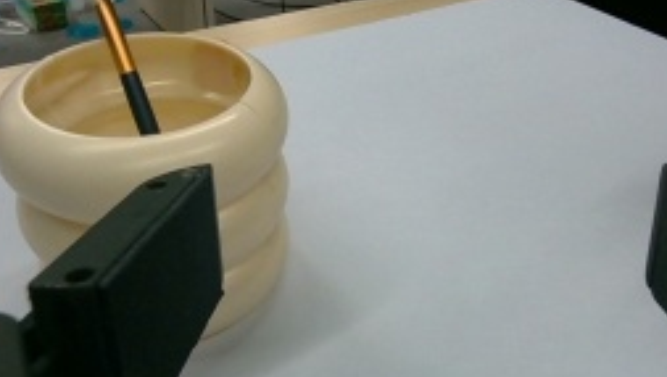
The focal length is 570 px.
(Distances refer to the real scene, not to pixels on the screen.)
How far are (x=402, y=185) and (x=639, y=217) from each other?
5.57 inches

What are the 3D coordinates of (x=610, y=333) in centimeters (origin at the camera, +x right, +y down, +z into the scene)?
(12.8, 6.7, 25.7)

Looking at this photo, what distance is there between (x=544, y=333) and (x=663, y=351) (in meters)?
0.054

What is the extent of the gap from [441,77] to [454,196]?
150 mm

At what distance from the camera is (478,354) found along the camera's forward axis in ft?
0.805

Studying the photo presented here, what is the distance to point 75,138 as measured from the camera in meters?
0.186

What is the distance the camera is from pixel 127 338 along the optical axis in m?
0.073

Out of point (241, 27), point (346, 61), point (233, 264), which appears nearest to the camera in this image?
point (233, 264)

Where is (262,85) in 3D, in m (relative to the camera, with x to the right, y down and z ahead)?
(-0.026, -0.039, 0.218)

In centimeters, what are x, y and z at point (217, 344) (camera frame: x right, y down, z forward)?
(-4.7, 6.4, 24.6)

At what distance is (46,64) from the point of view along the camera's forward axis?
8.86 inches

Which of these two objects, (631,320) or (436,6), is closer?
(631,320)

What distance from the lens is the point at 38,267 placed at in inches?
10.89

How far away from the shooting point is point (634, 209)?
1.074 ft

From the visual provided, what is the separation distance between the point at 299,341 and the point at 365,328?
0.029 m

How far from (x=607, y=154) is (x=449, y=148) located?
11.0cm

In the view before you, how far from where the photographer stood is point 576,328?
0.845 feet

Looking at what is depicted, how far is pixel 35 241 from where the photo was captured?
0.214 meters

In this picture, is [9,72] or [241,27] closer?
[9,72]

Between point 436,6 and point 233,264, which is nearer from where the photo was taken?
point 233,264

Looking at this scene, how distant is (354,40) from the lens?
49.1 cm

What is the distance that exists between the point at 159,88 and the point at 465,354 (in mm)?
178

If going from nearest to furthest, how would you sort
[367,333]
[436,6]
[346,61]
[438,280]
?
[367,333], [438,280], [346,61], [436,6]
